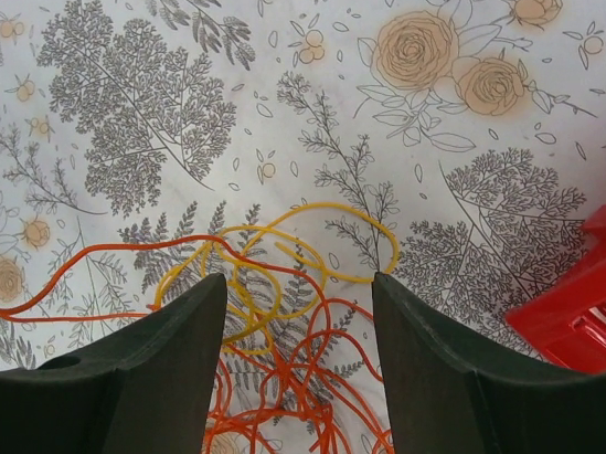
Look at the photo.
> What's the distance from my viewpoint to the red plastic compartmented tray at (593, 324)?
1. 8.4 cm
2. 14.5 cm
2
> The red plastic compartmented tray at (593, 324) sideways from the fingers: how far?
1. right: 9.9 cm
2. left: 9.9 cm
1
